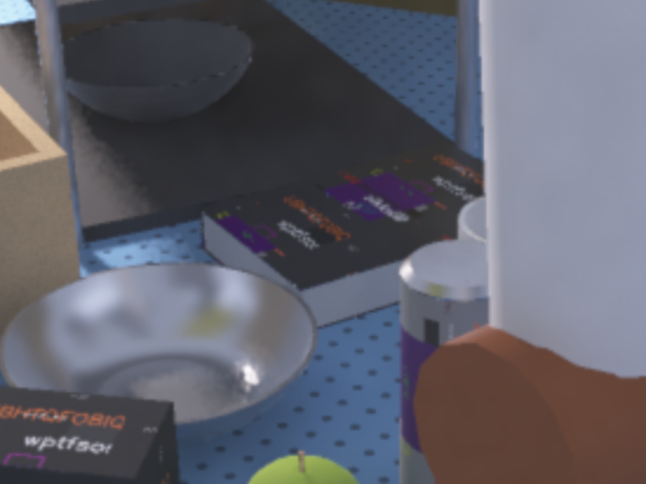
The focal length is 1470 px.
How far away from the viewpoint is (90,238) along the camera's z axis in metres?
0.993

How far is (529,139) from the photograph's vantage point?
429 mm

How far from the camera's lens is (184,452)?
0.772 m

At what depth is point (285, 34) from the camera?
132.6cm

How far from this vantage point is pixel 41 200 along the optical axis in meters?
0.831

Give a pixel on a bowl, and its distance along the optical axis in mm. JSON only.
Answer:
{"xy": [156, 64], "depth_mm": 1228}

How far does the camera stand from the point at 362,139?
110.6 centimetres

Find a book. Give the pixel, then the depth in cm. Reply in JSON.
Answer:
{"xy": [346, 226], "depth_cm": 93.7}
